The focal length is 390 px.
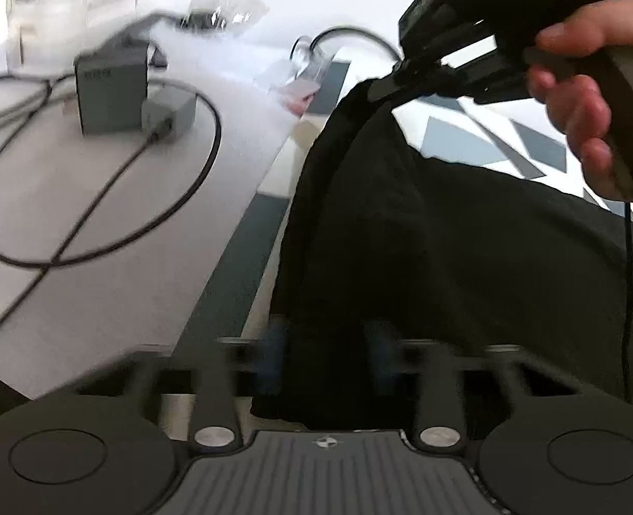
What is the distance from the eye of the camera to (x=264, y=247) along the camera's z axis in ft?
0.733

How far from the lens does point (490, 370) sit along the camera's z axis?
0.084 m

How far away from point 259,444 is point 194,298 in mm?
141

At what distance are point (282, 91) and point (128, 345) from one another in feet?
0.975

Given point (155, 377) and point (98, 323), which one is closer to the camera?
point (155, 377)

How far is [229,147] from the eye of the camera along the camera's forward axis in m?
0.280

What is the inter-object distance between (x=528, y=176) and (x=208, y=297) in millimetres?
351

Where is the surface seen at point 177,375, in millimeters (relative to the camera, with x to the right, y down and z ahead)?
(-33, 29, 87)

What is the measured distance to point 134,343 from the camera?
167 mm

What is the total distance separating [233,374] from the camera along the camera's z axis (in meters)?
0.086

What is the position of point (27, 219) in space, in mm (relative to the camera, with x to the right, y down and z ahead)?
(-180, -20, 191)

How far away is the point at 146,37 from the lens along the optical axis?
0.396 metres

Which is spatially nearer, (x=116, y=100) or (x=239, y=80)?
(x=116, y=100)

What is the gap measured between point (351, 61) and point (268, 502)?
1.624 ft

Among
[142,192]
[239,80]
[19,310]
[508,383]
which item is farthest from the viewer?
[239,80]

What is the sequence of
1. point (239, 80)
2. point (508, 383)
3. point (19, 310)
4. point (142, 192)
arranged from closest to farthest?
point (508, 383)
point (19, 310)
point (142, 192)
point (239, 80)

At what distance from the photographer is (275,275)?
21.2 cm

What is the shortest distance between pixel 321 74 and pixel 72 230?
33.7 cm

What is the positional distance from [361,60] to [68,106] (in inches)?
13.98

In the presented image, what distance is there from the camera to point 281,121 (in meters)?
0.323

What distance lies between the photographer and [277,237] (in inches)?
9.11

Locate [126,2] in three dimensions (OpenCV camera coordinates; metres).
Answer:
(-0.269, -0.349, 0.406)

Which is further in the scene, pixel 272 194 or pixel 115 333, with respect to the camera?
pixel 272 194
